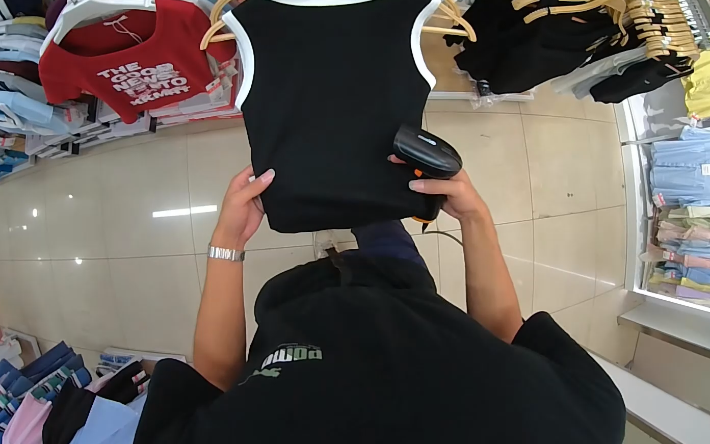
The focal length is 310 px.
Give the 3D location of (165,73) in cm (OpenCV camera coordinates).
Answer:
(-44.1, -34.1, 57.0)

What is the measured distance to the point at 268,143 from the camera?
427 millimetres

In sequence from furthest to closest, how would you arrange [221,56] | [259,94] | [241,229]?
[221,56], [241,229], [259,94]

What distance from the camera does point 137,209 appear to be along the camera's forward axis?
1.233 meters

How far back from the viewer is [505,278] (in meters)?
0.442

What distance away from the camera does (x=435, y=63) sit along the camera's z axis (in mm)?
1208

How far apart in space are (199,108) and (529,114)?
156.4cm

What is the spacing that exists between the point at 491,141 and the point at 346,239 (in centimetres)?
86.5

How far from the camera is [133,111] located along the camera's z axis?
2.172 feet

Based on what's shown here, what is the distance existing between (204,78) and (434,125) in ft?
3.379

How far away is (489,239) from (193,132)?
52.66 inches

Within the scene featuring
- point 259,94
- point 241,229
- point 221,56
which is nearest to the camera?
point 259,94

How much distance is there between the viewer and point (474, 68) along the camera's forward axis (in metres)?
0.731

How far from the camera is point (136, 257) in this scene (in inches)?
48.32

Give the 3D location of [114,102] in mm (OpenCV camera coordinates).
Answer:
(-601, -294, 568)

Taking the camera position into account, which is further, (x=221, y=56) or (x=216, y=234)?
(x=221, y=56)

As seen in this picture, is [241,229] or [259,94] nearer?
[259,94]

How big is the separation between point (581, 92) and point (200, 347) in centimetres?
132.8

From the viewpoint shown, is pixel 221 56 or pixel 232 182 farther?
pixel 221 56

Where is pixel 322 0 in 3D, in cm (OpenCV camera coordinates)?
(-4.2, -29.2, 33.7)

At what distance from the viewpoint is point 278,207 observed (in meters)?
0.461

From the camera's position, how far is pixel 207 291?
0.418 meters

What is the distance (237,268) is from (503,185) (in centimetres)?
140.1
